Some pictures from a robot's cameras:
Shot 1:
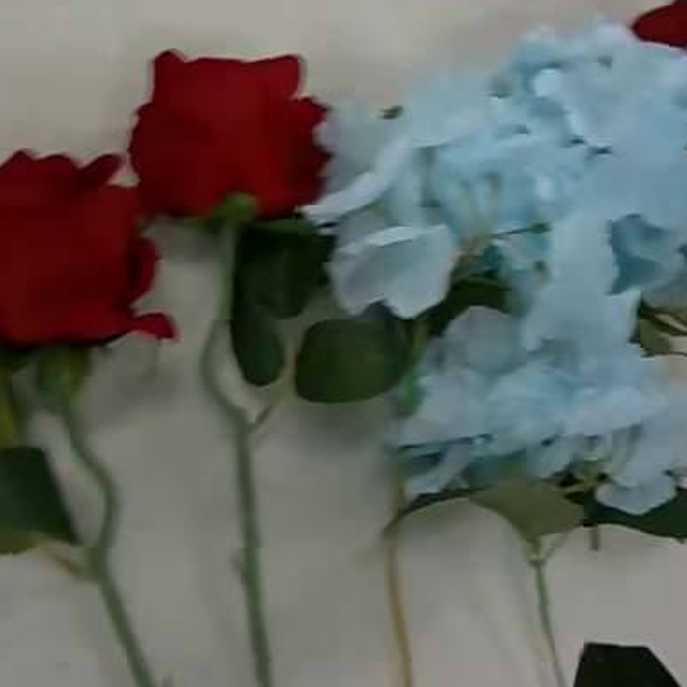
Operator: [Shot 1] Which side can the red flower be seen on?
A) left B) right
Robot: A) left
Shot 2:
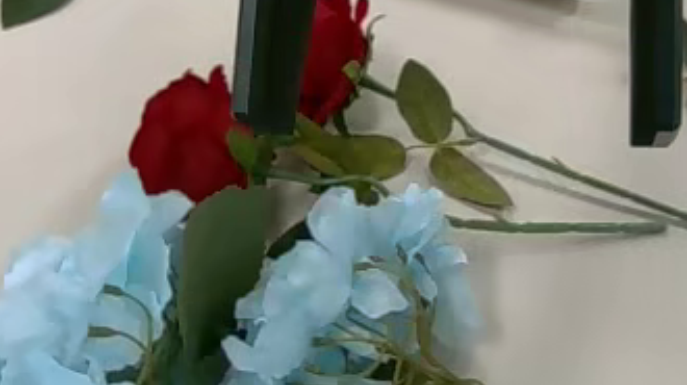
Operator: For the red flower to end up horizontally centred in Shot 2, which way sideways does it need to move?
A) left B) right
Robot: B) right
